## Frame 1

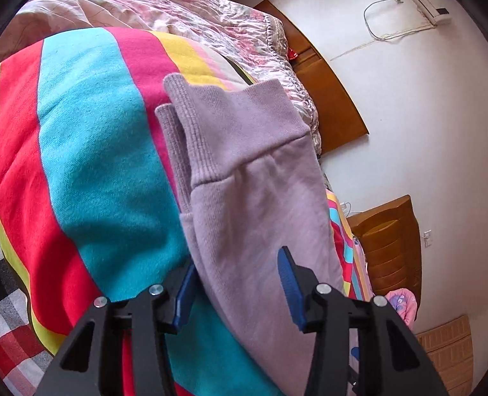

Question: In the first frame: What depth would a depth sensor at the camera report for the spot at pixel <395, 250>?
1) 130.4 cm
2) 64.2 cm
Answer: 1

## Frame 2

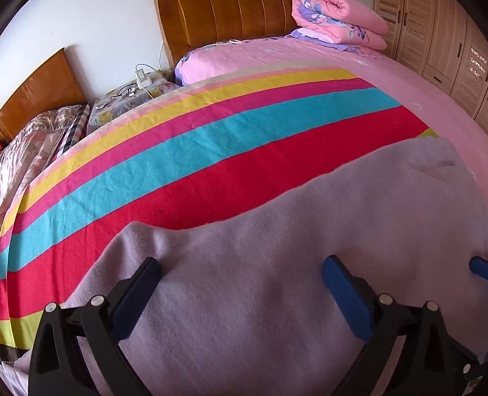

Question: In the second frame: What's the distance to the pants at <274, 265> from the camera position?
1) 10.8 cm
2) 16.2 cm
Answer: 1

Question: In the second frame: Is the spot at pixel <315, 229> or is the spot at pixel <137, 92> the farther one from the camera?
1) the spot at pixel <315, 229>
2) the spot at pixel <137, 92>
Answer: 2

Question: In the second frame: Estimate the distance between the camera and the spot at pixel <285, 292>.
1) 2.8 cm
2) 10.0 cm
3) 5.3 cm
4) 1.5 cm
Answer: 2

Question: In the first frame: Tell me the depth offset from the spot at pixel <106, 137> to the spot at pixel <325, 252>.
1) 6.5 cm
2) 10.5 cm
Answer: 2

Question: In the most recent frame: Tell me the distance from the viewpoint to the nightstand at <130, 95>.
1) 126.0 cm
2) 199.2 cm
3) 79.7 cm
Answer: 3

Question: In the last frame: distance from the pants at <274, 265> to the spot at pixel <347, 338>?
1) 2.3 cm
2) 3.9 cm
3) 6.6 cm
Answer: 3

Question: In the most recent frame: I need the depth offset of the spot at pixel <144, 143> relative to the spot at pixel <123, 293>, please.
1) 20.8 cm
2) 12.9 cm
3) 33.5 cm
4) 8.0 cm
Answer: 2

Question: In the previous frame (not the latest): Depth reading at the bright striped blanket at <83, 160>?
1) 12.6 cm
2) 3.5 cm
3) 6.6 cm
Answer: 3

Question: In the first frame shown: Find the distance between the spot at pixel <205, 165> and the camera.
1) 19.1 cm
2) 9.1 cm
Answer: 2

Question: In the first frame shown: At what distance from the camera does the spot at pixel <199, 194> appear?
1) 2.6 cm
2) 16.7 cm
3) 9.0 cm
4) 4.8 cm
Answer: 3

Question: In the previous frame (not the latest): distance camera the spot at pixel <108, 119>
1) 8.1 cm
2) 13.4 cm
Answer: 1

